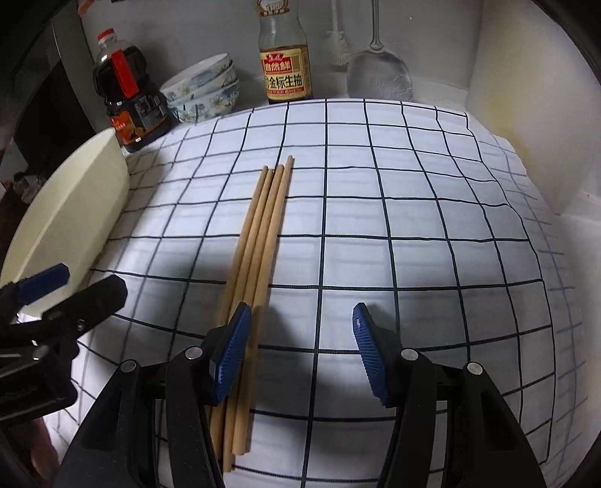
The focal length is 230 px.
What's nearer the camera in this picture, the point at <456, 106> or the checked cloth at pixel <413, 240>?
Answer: The checked cloth at pixel <413, 240>
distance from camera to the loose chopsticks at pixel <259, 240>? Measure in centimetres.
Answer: 16.1 cm
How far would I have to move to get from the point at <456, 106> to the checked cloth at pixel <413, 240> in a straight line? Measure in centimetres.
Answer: 36.8 cm
